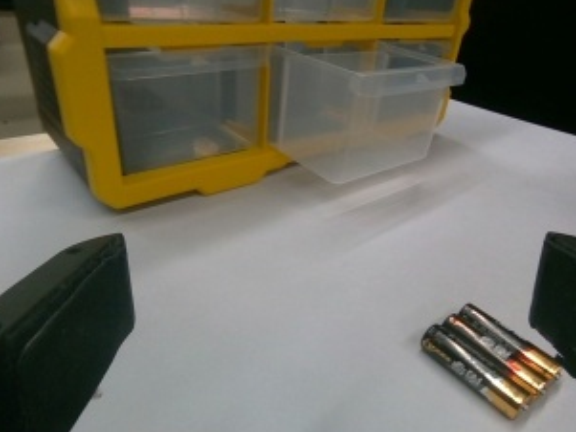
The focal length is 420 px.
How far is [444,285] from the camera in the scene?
25.2 cm

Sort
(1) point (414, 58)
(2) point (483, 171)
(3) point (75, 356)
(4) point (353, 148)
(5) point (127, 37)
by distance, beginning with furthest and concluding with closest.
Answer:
(2) point (483, 171), (1) point (414, 58), (4) point (353, 148), (5) point (127, 37), (3) point (75, 356)

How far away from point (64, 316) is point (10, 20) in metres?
1.330

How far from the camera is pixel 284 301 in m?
0.228

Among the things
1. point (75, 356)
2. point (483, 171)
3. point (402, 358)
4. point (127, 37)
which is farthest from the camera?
point (483, 171)

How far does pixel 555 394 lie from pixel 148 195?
26.2 centimetres

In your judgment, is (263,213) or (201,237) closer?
(201,237)

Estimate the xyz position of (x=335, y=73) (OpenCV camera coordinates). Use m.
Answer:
(0.030, -0.091, 0.265)

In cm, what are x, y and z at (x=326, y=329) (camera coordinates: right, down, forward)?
(2.0, 5.9, 21.4)

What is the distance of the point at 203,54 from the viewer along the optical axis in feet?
0.910

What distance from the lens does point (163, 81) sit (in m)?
0.272

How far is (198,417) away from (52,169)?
10.10 inches

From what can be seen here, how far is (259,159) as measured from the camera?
336 millimetres

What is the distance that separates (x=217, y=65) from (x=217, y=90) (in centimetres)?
2.3

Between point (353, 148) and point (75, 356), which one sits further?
point (353, 148)

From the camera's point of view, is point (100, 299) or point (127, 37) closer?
point (100, 299)

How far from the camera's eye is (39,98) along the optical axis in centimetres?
32.9

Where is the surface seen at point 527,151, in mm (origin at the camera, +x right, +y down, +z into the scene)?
(269, -72, 465)

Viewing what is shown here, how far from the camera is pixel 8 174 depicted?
0.320 metres

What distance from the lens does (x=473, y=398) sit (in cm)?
18.5

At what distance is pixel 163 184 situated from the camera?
29.2 cm

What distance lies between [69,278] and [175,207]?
23.6cm

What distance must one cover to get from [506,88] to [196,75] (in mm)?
874
